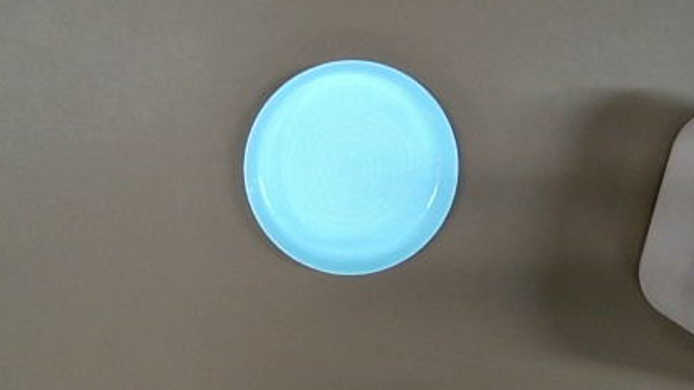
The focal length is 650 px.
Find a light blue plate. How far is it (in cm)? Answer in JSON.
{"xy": [351, 149], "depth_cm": 57.0}
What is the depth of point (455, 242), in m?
0.593
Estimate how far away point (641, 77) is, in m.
0.584
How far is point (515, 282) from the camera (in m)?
0.601
